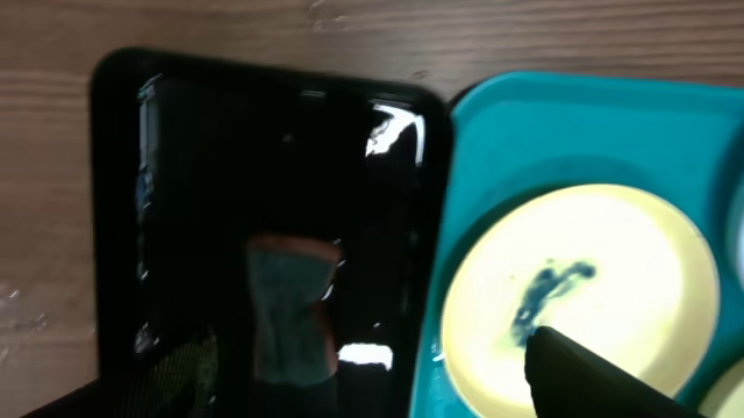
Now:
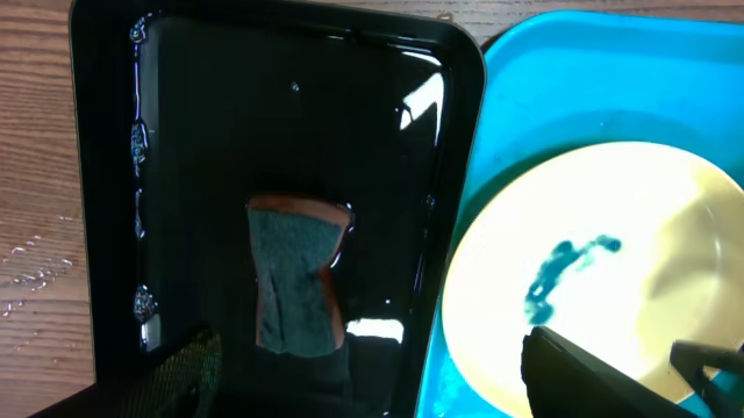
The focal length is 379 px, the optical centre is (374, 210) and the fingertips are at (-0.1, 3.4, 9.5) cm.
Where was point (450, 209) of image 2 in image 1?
[430, 241]
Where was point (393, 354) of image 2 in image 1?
[383, 378]
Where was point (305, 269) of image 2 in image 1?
[301, 303]
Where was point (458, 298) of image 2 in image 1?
[456, 325]
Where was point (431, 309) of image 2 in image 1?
[417, 333]
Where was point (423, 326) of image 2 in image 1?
[409, 350]
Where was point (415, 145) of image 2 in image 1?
[395, 187]
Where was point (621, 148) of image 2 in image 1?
[590, 189]
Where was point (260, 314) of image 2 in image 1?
[259, 346]
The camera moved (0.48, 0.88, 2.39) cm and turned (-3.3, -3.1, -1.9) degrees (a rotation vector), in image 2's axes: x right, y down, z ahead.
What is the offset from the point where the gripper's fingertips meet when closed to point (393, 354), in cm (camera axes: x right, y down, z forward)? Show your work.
In image 1: (383, 378)
Lens distortion: small
With the camera's turn undone = (383, 378) rotated by (3.3, 3.1, 1.9) degrees = (398, 353)
Parallax in x = 398 - 393 = 5 px, too small to triangulate
Depth ≈ 25.2 cm
Right of the camera = (x - centre x) * depth / focal length = (393 - 374) * 25.2 / 379 = 1.3 cm
Down from the camera = (y - centre y) * depth / focal length = (354 - 210) * 25.2 / 379 = 9.6 cm
From the fingertips = (right, down, depth) - fingertips = (1.3, 9.6, 25.2) - (-0.1, 3.4, 9.5) = (1.4, 6.2, 15.7) cm
Would the fingertips close on that exact spot? no
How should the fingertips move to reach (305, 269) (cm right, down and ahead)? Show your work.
In image 1: (301, 303)
Lens distortion: small
With the camera's turn undone = (301, 303) rotated by (3.3, 3.1, 1.9) degrees = (320, 277)
Parallax in x = 320 - 305 = 15 px
Pixels from centre = 320 - 374 = -54 px
Depth = (focal length * move right - pixels from centre * move ahead) / parallax = (379 * 0.48 - (-54) * 2.39) / 15 = (181.92 - (-129.06)) / 15 = 310.98 / 15 = 20.7 cm
Right of the camera = (x - centre x) * depth / focal length = (305 - 374) * 20.7 / 379 = -3.8 cm
Down from the camera = (y - centre y) * depth / focal length = (269 - 210) * 20.7 / 379 = 3.2 cm
From the fingertips = (right, down, depth) - fingertips = (-3.8, 3.2, 20.7) - (-0.1, 3.4, 9.5) = (-3.7, -0.2, 11.2) cm
Would the fingertips close on that exact spot? no
